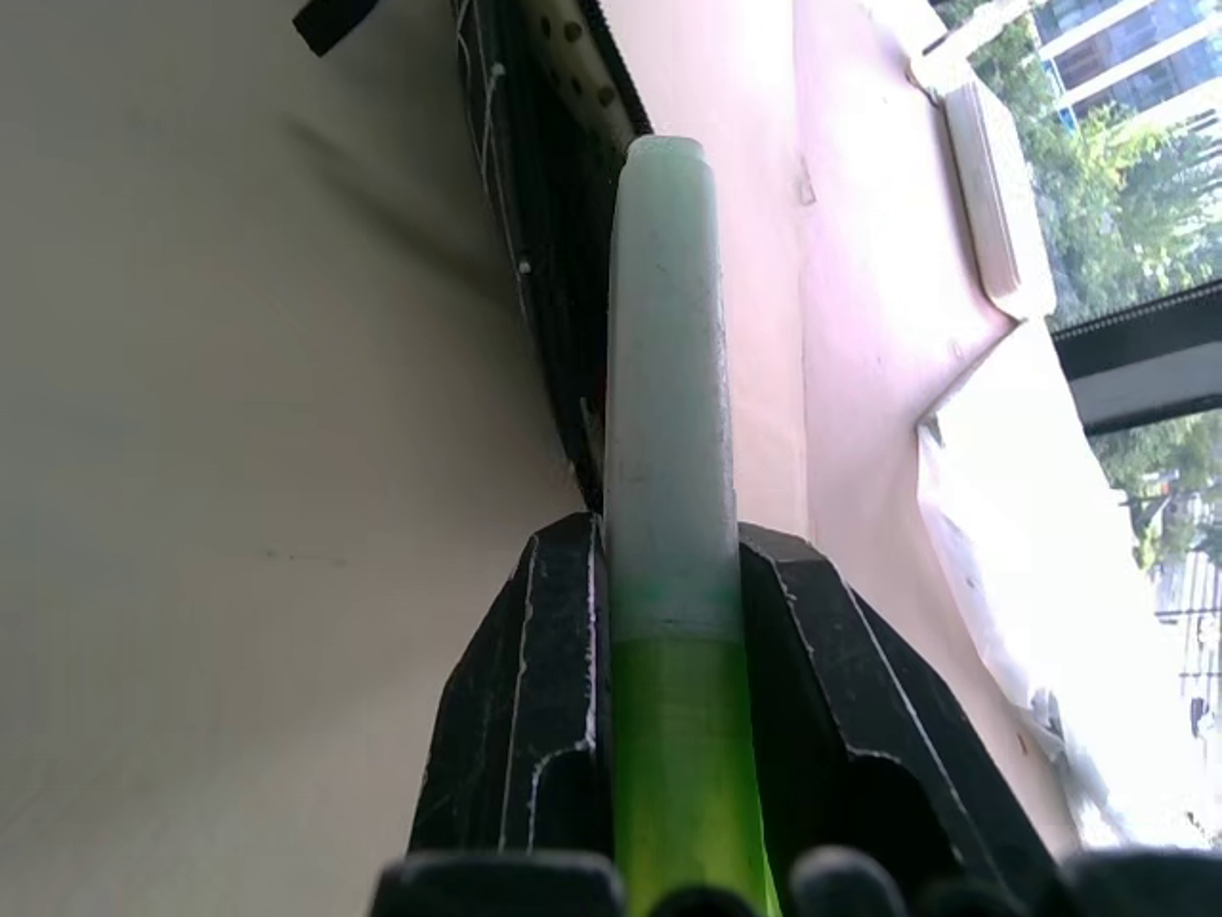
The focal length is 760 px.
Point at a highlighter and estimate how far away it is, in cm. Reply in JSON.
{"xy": [667, 423], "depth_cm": 9.7}
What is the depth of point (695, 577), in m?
0.087
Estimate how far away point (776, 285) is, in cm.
37.4
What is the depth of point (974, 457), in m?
0.439
